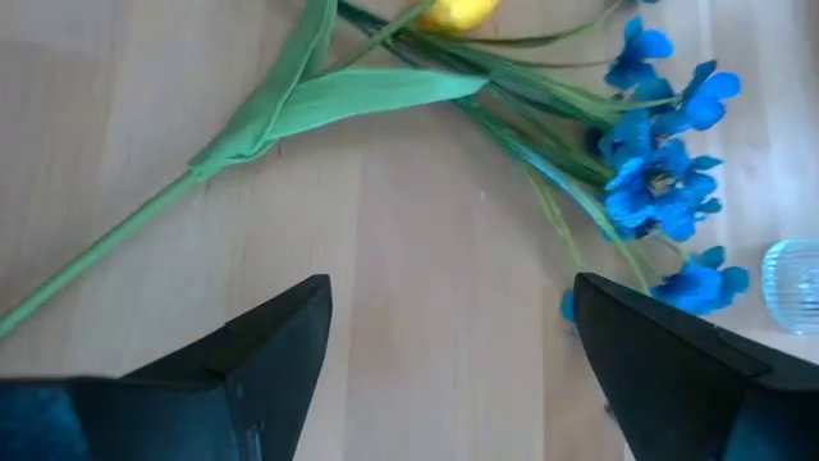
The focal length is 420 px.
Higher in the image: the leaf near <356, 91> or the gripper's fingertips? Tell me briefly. In the image, the leaf near <356, 91> appears higher than the gripper's fingertips.
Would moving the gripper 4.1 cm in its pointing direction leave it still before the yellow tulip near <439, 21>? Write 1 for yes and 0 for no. 1
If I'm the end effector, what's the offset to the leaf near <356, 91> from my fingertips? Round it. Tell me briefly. Looks like 3 cm left, 5 cm up and 7 cm forward.
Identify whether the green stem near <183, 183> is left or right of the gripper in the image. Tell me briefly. Should be left.
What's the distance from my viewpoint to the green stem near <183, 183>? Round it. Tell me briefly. Roughly 15 cm.
